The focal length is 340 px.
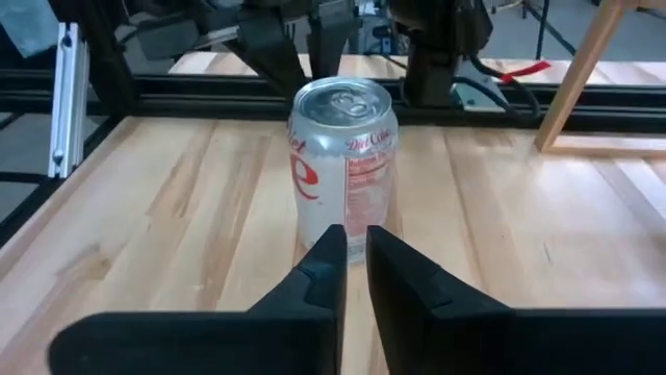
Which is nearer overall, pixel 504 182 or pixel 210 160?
pixel 504 182

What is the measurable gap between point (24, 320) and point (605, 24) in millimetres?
474

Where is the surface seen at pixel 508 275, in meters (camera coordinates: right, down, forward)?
(0.129, 0.066, 0.244)

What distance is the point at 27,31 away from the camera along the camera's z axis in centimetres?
222.7

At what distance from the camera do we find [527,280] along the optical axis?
0.240 m

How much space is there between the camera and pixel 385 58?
508 mm

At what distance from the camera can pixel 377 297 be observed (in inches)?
3.54

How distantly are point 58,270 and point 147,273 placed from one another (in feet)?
0.227

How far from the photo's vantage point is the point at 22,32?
7.204 ft

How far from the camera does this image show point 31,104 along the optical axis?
410mm

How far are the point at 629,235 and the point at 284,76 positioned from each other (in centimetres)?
29.4

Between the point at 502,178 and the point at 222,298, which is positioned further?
the point at 502,178

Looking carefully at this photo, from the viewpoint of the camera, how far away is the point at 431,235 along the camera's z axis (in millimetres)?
271

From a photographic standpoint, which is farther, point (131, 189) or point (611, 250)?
point (131, 189)

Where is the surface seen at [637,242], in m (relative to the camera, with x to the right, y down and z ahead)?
(0.241, 0.045, 0.263)

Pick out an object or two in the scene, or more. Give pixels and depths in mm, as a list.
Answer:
- silver Diet Coke can (343, 166): 179 mm

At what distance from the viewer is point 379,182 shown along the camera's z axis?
7.73 inches

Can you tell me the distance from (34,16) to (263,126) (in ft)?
9.458
